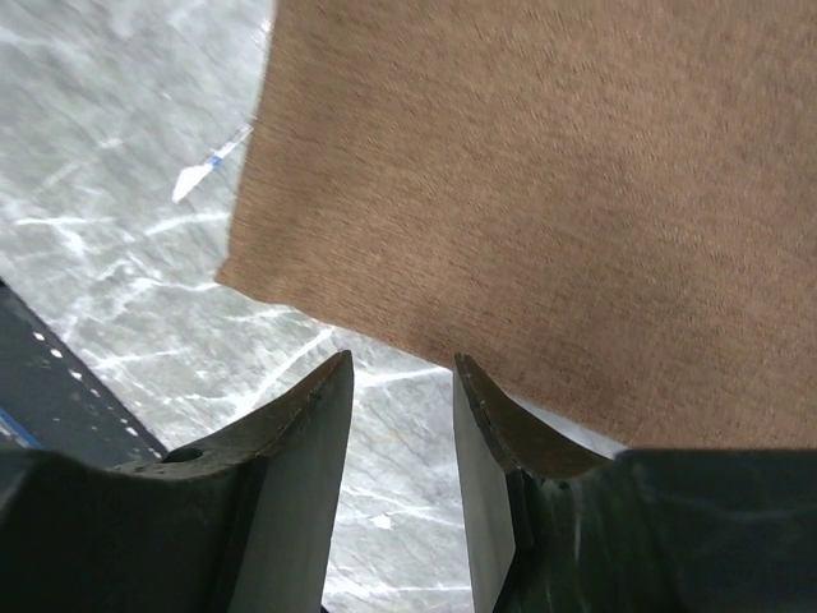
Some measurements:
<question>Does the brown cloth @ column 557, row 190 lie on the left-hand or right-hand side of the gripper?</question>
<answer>right</answer>
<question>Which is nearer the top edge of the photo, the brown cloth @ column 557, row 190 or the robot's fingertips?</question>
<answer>the brown cloth @ column 557, row 190</answer>
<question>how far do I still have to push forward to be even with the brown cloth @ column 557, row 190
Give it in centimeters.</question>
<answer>5.4</answer>
